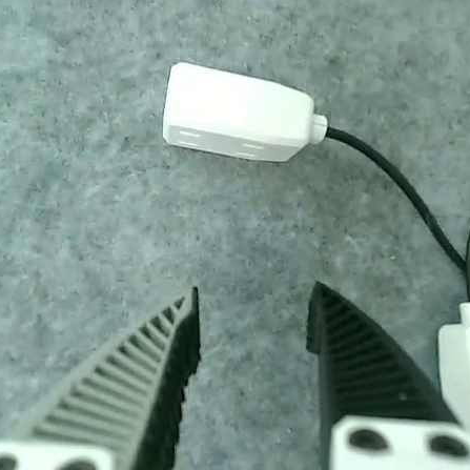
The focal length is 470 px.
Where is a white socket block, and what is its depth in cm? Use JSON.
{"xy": [238, 129], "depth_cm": 15.6}
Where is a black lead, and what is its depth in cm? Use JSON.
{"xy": [406, 191], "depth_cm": 18.5}
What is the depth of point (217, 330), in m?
0.17
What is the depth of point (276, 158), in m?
0.18
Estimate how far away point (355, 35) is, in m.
0.20
